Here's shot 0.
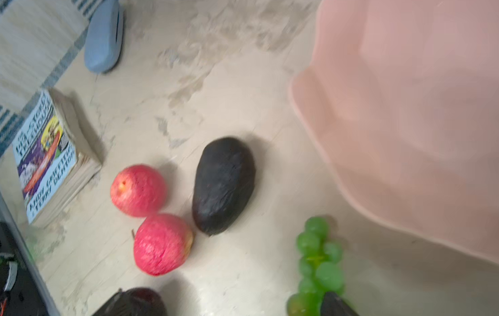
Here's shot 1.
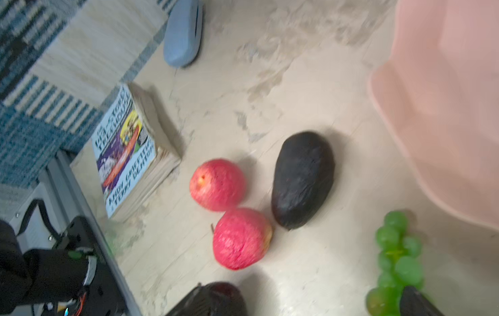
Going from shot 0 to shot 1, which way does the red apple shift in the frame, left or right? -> right
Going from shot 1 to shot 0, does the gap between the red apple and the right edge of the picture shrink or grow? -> grow
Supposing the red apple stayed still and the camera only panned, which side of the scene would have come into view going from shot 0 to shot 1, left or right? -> left
